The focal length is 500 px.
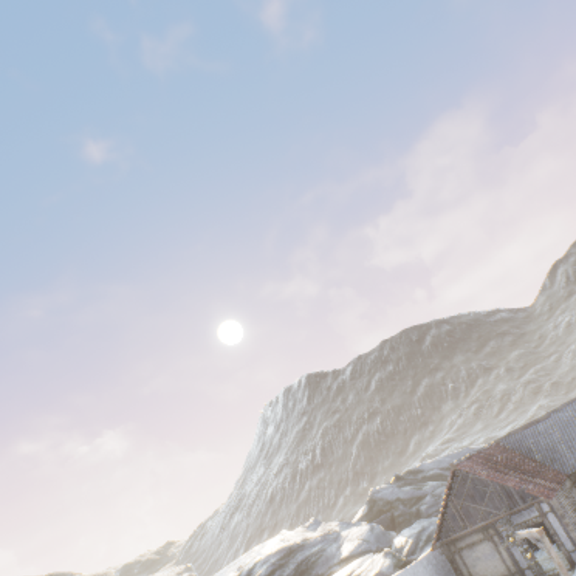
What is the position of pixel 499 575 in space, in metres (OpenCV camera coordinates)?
(9.62, 13.13, 20.42)

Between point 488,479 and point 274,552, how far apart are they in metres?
19.9

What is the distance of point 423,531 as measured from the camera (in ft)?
106

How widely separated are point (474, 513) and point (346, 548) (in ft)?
48.8

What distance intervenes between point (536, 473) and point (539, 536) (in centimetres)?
866

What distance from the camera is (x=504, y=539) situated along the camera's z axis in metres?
20.5

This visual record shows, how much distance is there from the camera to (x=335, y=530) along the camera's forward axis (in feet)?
119

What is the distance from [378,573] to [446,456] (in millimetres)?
21810

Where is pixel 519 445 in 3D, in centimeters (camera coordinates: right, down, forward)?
(1319, 908, 2645)

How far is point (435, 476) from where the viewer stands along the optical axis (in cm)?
4090

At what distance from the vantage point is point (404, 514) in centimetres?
3845

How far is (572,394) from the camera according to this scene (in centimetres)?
7211

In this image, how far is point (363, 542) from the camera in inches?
1281

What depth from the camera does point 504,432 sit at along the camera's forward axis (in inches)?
2846

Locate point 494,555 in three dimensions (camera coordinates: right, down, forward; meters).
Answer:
(9.47, 12.29, 20.67)

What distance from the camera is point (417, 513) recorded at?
3751cm
